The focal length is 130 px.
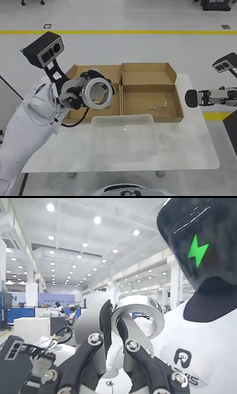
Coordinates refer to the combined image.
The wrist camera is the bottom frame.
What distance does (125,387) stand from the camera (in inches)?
72.73

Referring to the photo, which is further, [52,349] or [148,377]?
[52,349]

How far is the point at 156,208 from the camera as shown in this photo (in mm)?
4881

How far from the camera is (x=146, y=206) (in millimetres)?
4822

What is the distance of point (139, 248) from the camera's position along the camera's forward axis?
726.0 centimetres

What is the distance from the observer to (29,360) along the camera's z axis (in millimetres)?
917

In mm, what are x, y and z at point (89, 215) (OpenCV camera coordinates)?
(-1113, -3092, 5273)

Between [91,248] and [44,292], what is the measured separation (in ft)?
11.723

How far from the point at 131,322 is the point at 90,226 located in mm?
6542

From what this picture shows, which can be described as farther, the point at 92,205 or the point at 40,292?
the point at 40,292

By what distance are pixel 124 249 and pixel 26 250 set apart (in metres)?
4.942

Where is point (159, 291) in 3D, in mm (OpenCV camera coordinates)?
(2470, -281, 7845)

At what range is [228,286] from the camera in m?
0.263

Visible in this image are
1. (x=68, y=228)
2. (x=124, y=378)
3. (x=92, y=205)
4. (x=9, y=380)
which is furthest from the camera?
(x=68, y=228)

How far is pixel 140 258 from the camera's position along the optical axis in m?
7.927

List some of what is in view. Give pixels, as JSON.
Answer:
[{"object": "big metal ring", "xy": [138, 319]}]

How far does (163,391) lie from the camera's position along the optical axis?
0.056 m

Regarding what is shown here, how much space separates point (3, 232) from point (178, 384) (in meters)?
7.006
